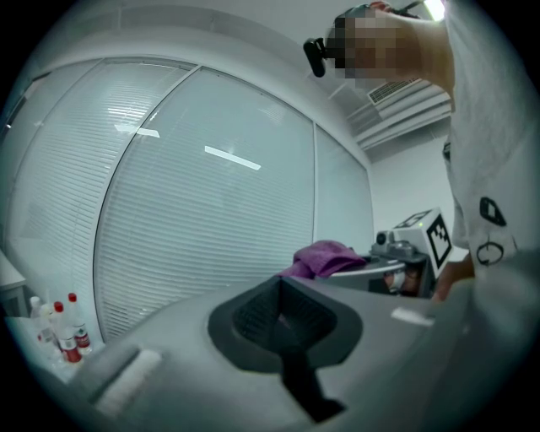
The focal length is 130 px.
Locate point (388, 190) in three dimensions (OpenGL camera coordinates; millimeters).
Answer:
(1646, 356, -1418)

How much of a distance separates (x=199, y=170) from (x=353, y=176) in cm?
150.4

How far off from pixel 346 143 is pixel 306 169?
1.001m

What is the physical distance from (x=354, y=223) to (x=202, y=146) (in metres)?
1.363

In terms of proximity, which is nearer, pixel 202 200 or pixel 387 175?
pixel 202 200

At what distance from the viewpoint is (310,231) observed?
0.797 meters

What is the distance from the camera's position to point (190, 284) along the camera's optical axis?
445 mm

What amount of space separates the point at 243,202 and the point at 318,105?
157.3 centimetres

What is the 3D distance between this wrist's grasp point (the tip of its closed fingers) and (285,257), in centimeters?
60.4

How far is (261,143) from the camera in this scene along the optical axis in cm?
72.6

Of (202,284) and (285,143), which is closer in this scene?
(202,284)

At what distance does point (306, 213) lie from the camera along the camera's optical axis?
0.808 metres

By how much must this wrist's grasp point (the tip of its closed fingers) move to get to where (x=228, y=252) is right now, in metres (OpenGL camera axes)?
(-0.207, -0.116, -0.437)

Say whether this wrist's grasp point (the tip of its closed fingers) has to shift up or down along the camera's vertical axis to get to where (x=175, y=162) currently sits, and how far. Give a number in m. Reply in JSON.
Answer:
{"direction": "up", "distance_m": 0.299}

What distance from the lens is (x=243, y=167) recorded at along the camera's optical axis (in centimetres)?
64.7

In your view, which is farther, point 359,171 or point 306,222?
point 359,171

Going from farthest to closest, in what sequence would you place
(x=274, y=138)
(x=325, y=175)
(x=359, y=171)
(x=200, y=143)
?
(x=359, y=171) → (x=325, y=175) → (x=274, y=138) → (x=200, y=143)

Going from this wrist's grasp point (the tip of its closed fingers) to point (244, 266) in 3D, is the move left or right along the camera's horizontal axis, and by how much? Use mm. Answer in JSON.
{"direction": "left", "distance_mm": 140}

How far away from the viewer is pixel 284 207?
73.2 cm

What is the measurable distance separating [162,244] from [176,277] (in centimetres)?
14.8

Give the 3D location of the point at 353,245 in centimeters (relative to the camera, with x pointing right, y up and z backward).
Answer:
(75.3, -27.8, -105.6)

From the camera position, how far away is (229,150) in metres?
0.623

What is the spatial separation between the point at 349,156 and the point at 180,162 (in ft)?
5.522

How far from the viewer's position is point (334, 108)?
1451 mm

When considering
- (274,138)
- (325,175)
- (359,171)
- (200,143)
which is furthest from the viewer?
(359,171)

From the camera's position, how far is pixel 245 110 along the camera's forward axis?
2.330 ft

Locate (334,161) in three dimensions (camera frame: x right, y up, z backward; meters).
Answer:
(0.606, 0.525, -1.115)
